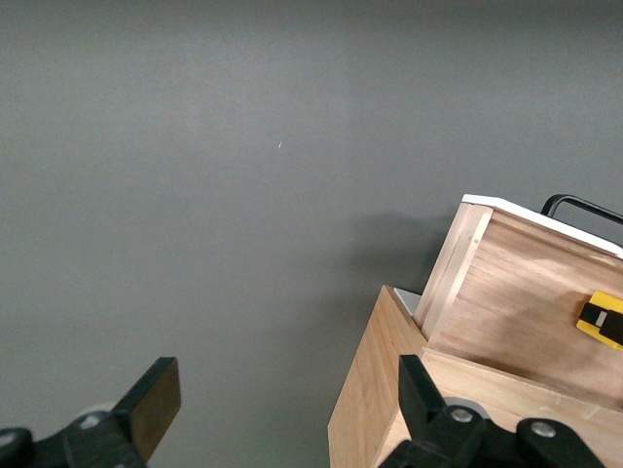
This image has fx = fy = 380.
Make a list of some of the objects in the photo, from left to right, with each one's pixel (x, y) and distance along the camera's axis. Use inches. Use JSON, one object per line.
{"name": "wooden drawer box", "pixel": [493, 324], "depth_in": 17.6}
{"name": "yellow black tape measure", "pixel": [601, 318], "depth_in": 15.9}

